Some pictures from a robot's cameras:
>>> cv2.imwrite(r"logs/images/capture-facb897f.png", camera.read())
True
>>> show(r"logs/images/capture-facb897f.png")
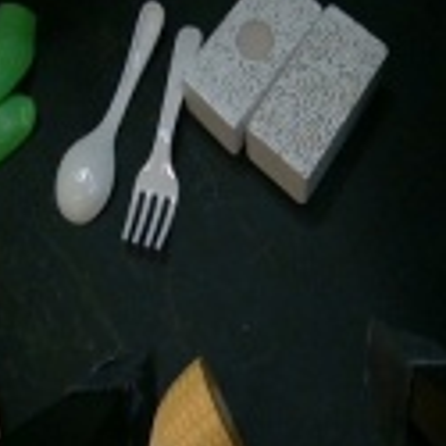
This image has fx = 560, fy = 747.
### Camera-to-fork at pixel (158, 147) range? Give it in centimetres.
29.4

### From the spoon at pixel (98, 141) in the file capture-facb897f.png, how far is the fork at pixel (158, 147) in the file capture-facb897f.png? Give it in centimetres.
3.2

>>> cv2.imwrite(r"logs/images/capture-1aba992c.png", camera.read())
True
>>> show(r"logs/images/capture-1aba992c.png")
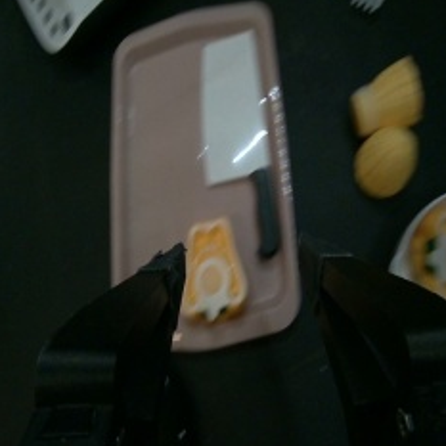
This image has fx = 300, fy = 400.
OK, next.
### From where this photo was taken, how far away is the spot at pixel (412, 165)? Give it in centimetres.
22.1

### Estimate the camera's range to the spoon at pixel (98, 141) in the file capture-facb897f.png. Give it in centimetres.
29.5

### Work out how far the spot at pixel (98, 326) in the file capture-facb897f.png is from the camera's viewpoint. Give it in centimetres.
26.9

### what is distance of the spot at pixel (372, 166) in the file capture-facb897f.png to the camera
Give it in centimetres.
28.6

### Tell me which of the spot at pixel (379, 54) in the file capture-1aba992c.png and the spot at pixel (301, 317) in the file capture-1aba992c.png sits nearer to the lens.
spot at pixel (301, 317) in the file capture-1aba992c.png

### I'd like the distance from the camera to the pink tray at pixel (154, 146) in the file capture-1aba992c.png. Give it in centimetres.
28.3

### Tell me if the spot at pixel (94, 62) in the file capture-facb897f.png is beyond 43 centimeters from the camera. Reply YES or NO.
NO

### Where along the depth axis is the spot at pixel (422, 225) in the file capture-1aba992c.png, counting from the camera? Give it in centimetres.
20.9

